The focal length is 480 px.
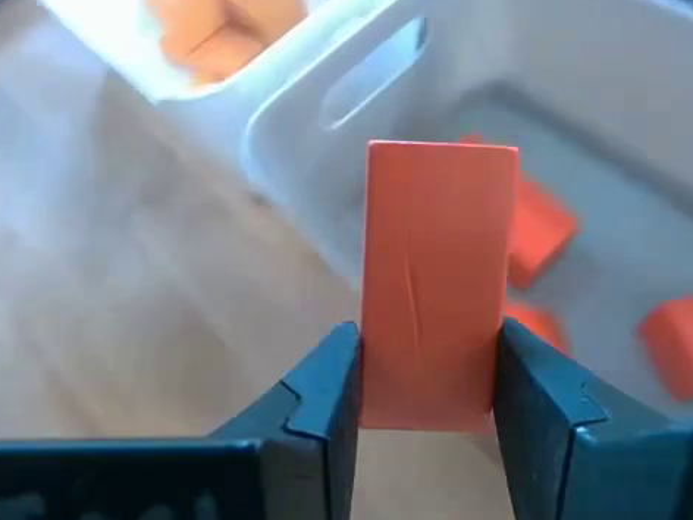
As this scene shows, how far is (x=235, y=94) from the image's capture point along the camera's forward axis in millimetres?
175

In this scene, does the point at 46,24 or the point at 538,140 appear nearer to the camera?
the point at 538,140

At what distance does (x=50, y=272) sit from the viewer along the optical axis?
25.5 centimetres

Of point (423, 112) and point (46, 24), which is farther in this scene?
point (46, 24)

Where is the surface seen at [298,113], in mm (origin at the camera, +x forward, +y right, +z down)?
(173, -17, -53)

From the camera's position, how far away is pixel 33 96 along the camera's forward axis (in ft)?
1.037

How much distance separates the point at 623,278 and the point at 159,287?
0.707 ft

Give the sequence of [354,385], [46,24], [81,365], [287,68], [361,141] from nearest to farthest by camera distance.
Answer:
[354,385] < [287,68] < [361,141] < [81,365] < [46,24]

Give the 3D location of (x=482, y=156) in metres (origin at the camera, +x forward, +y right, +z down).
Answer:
(0.089, 0.026, -0.020)

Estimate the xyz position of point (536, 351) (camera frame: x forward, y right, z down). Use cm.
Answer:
(8.5, 3.5, 1.7)

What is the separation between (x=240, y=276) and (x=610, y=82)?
0.186 metres

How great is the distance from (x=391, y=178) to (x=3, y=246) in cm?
26.2

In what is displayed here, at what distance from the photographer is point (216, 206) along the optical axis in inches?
10.14

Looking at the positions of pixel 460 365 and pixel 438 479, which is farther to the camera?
pixel 438 479

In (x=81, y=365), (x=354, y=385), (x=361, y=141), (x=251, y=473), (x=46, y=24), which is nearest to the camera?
(x=251, y=473)

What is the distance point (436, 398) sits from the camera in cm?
9.6

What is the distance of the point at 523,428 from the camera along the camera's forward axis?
78mm

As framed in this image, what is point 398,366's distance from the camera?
0.096m

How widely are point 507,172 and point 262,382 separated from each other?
0.516ft

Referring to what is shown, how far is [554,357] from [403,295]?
0.030 meters

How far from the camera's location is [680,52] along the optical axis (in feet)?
0.519

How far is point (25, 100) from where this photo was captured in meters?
0.316

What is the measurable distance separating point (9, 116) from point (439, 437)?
321 millimetres
